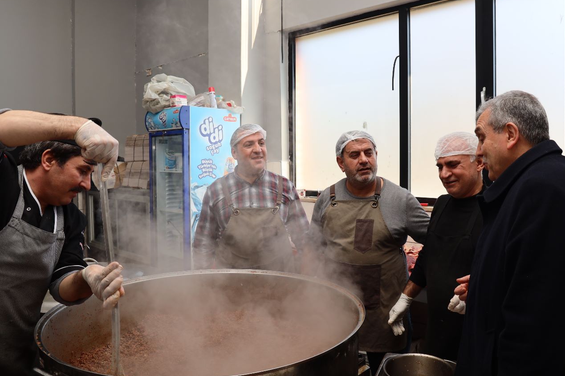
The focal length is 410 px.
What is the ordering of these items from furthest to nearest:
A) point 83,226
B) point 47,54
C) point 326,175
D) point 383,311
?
point 47,54, point 326,175, point 383,311, point 83,226

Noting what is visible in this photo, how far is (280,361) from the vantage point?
1.58 m

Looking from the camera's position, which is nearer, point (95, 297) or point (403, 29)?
point (95, 297)

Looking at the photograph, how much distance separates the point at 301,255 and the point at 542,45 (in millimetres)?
2503

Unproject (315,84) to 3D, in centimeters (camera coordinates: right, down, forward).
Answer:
(37, -118, 467)

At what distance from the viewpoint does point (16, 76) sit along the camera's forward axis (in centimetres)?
555

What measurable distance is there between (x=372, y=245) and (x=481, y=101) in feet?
6.14

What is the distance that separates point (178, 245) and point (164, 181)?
784mm

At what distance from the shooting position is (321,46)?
4585 millimetres

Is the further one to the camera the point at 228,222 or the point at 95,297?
the point at 228,222

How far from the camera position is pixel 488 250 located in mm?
1250

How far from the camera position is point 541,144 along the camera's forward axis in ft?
4.05

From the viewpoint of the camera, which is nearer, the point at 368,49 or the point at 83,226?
the point at 83,226

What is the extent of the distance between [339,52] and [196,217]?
2.37 metres

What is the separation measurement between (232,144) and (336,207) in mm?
874

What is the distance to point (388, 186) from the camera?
2.45 meters

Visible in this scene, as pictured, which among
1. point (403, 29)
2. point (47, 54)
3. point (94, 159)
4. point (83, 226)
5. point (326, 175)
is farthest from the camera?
point (47, 54)

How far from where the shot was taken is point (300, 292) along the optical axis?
183 centimetres

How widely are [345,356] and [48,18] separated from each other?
6329 millimetres

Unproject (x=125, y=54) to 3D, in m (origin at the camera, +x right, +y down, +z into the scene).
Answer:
(-2.39, -2.04, 6.44)

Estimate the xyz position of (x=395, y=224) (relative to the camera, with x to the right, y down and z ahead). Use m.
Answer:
(0.65, 0.21, 2.34)

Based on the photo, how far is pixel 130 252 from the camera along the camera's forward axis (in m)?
5.84

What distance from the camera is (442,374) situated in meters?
1.42
